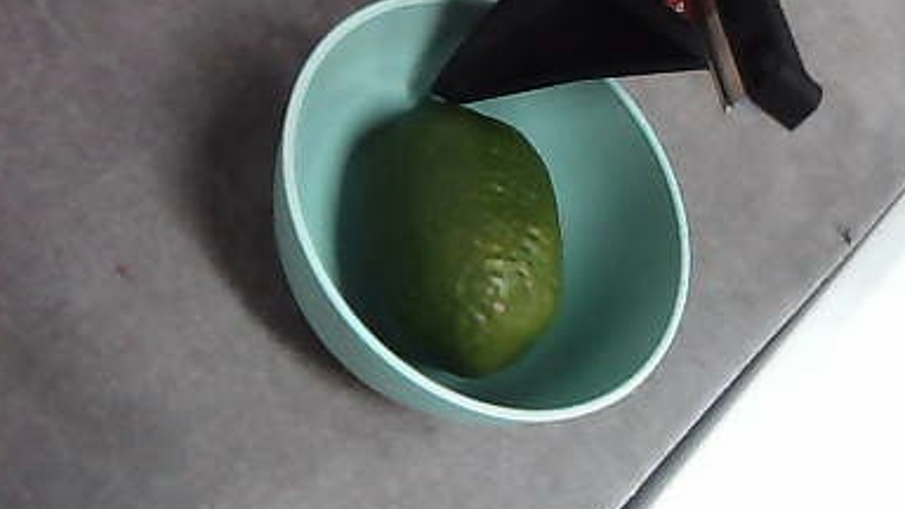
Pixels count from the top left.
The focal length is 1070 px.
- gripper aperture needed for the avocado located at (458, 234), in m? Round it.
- 0.06 metres wide.
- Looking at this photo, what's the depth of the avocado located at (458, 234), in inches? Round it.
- The avocado located at (458, 234) sits about 11 inches away.
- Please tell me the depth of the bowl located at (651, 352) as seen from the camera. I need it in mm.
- The bowl located at (651, 352) sits about 282 millimetres away.
